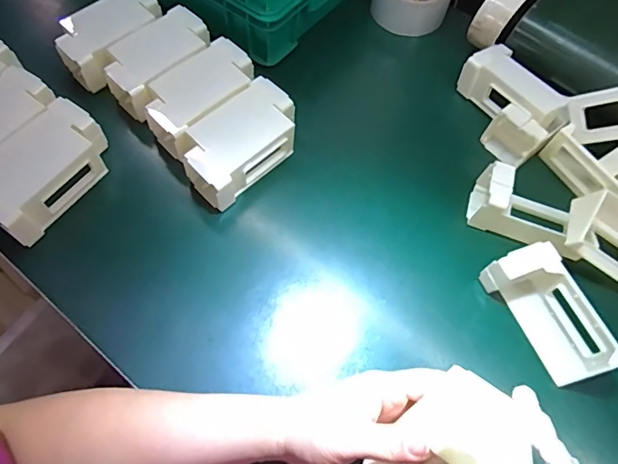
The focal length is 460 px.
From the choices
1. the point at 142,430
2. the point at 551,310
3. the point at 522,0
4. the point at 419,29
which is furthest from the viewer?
the point at 419,29

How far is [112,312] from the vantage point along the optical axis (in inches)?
16.39

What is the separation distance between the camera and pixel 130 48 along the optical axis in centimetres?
48.2

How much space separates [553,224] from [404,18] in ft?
1.014

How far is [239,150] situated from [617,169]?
0.364m

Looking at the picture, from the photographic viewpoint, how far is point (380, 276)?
1.466 feet

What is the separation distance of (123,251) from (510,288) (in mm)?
369

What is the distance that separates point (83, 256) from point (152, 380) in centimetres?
14.2

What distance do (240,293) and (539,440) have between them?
252 mm

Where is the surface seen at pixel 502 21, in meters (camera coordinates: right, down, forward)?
(0.211, -0.232, 0.497)

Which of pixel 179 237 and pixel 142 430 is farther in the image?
pixel 179 237

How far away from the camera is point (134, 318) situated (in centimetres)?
41.6

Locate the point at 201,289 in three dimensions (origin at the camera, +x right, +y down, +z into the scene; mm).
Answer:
(-102, 52, 436)

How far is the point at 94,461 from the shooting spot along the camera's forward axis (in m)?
0.316

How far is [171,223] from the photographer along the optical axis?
1.525 ft

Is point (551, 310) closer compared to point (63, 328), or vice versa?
point (551, 310)

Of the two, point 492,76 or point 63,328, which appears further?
point 63,328

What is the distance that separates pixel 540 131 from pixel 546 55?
10.6 centimetres

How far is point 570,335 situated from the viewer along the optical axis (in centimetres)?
43.0

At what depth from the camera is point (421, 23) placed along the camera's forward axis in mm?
581

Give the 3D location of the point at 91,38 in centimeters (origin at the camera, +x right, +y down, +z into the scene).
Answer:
(-24.3, -21.6, 48.1)

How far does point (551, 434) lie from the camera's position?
287 millimetres

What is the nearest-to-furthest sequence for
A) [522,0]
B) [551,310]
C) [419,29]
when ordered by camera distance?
1. [551,310]
2. [522,0]
3. [419,29]
